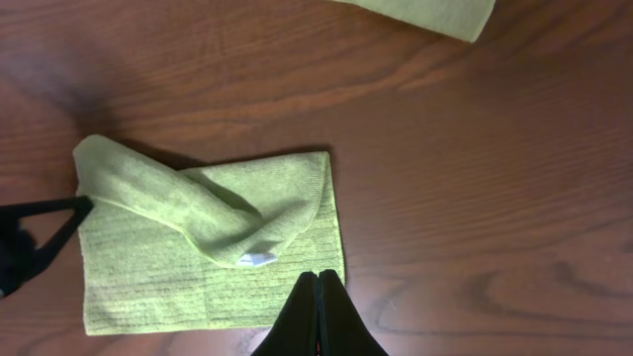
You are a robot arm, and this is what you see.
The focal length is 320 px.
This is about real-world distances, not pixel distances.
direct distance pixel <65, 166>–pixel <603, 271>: 560 mm
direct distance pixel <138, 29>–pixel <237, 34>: 123 mm
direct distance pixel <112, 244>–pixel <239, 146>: 190 mm
